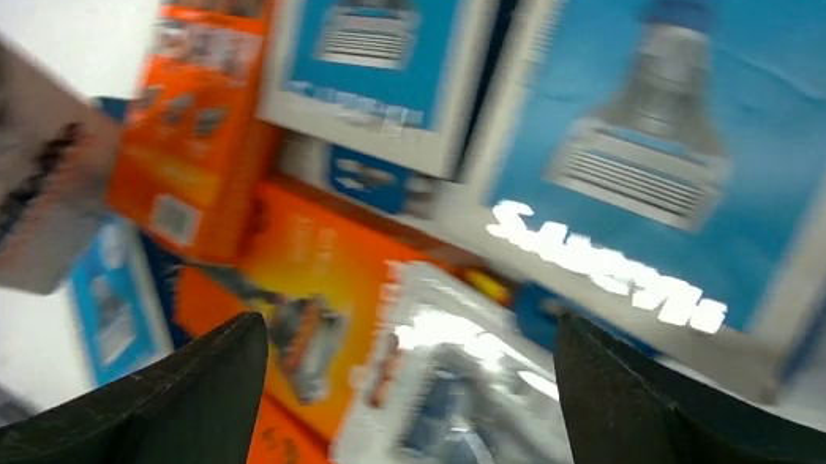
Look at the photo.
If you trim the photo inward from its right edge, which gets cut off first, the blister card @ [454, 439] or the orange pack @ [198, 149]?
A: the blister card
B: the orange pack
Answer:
A
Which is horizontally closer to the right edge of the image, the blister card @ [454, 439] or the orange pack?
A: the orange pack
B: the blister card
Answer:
B
